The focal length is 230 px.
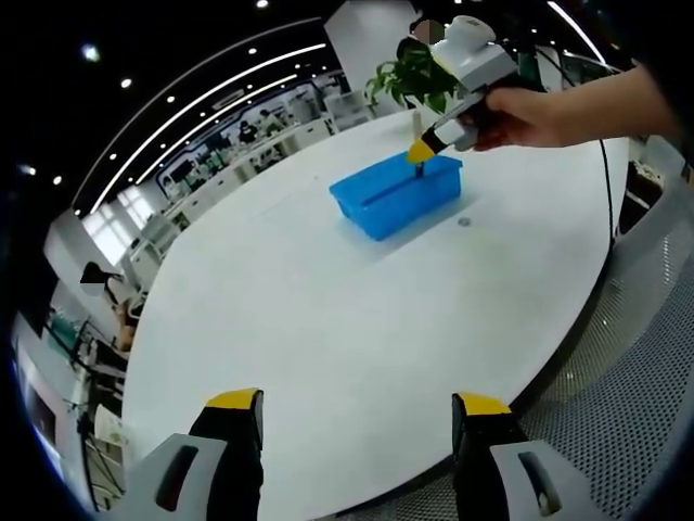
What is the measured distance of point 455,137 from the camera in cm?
17.8

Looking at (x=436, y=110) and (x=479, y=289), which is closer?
(x=479, y=289)

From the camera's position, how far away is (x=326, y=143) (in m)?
0.84

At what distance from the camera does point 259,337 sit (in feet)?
0.80

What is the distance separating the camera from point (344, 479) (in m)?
0.12

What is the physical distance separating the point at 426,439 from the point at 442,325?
95mm

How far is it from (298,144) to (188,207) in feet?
4.82

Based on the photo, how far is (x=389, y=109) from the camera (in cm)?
220.3

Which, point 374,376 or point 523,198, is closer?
point 374,376

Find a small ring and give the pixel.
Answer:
(465, 223)

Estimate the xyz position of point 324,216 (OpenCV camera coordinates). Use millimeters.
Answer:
(-60, -111, 375)

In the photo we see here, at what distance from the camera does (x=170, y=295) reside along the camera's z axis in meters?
0.43

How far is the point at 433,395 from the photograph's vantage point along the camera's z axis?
14.9cm

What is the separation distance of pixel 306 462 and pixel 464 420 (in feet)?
0.45

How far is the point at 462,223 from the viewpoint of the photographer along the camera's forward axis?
256 mm

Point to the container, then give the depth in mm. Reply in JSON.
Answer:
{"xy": [396, 194], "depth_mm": 249}

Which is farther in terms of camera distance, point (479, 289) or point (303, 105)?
point (303, 105)

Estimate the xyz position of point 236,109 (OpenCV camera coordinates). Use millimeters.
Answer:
(-2811, -3951, 3539)

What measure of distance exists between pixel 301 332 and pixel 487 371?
178 mm
